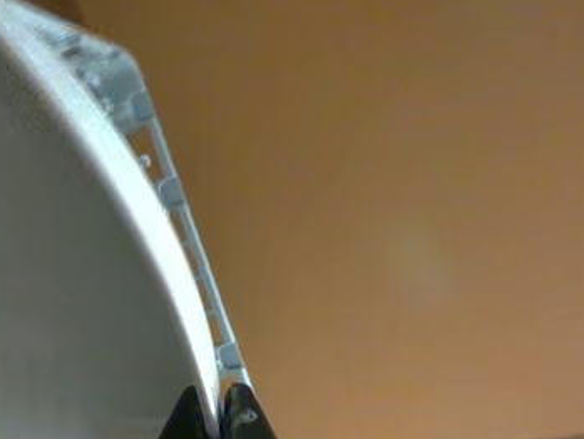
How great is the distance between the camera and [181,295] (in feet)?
0.281

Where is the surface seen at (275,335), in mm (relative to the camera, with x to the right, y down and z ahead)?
(-22, 145, 679)

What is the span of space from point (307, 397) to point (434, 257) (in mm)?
234

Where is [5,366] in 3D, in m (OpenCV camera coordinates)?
(-0.063, 0.032, 0.112)

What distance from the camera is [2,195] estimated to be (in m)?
0.099

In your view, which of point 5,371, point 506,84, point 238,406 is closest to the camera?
point 238,406

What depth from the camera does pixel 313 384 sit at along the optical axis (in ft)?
2.248

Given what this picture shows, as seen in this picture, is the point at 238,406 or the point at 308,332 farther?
the point at 308,332

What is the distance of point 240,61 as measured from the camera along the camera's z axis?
0.642 meters

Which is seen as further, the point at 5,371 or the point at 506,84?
the point at 506,84

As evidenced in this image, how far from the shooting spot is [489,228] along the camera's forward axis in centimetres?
64.6

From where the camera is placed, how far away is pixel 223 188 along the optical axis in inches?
25.88

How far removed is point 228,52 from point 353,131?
0.175m

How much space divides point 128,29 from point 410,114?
0.356 meters

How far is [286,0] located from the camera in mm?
632

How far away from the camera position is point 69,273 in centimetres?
10.3

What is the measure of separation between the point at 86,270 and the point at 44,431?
0.142 feet

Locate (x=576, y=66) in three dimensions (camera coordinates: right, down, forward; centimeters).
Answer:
(29.9, -16.3, 61.7)

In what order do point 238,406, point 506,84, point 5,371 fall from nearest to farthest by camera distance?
1. point 238,406
2. point 5,371
3. point 506,84

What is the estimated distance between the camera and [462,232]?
2.124 feet

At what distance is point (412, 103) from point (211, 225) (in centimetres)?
27.2

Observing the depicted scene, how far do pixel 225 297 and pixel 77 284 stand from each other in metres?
0.580

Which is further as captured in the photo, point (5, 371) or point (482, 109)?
point (482, 109)
